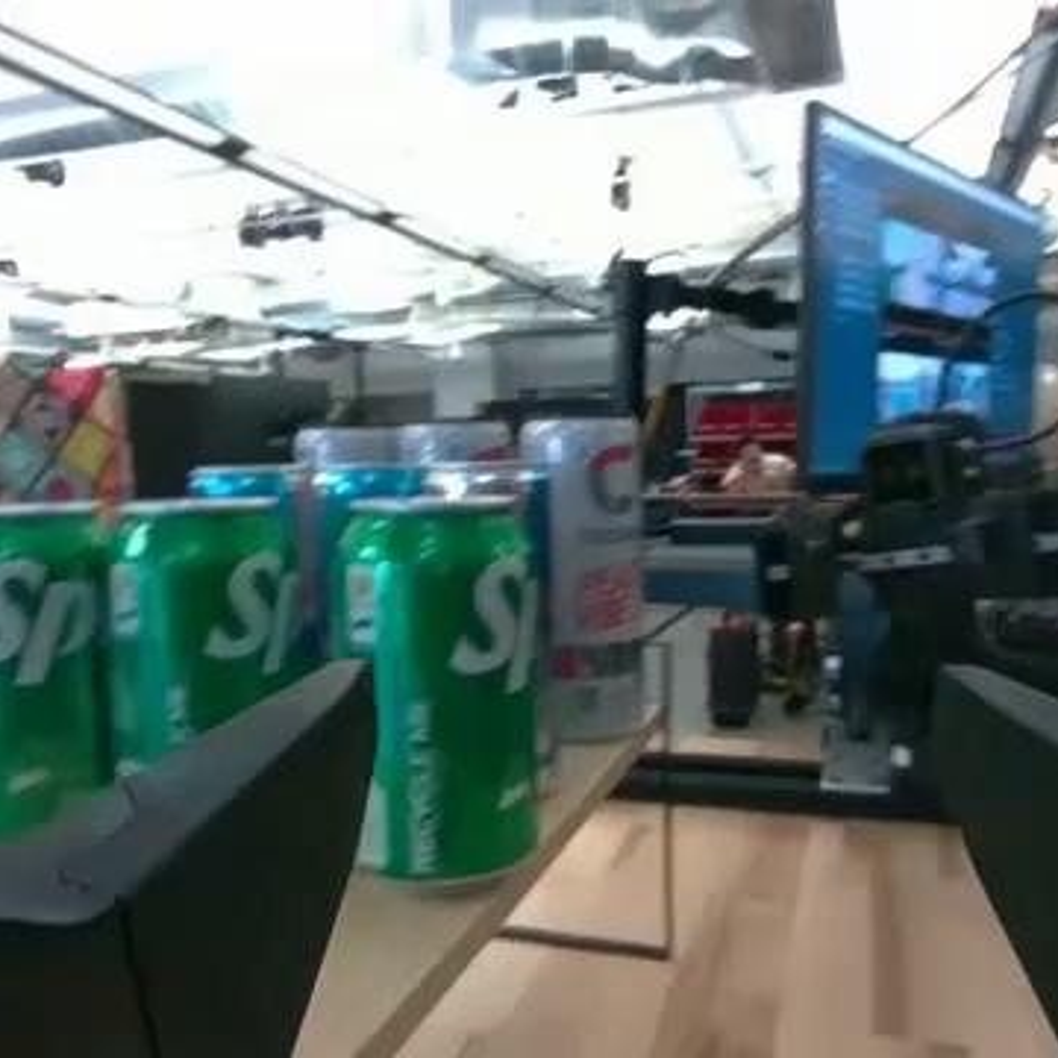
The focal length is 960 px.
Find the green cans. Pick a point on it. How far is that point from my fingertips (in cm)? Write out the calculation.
Where the fingertips would meet: pixel (658, 705), depth ≈ 11.0 cm
Green cans: pixel (451, 686), depth ≈ 28.6 cm
Forward = object depth − fingertip depth = 28.6 − 11.0 = 17.6 cm
Right of the fingertips ≈ -4.6 cm
Down from the fingertips ≈ 2.5 cm
Distance = √(forward² + right² + down²) = √(17.6² + (-4.6)² + 2.5²) = 18.4 cm
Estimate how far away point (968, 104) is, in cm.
387.0
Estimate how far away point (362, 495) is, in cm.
38.0
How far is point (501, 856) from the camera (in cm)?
29.6
